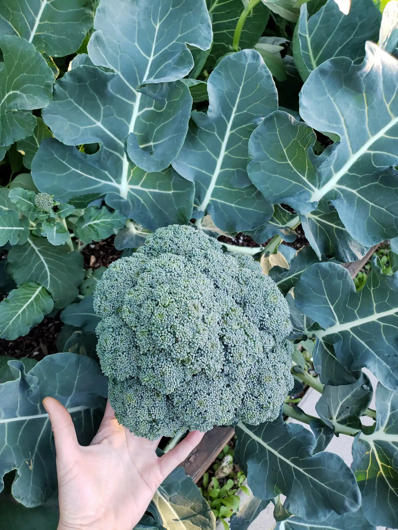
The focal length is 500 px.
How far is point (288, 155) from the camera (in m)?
0.52
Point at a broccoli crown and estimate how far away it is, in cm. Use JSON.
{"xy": [191, 336], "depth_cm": 45.1}
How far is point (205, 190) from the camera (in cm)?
55.4
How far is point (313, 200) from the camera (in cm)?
53.5
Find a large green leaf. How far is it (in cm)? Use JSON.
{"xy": [228, 144], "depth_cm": 53.4}
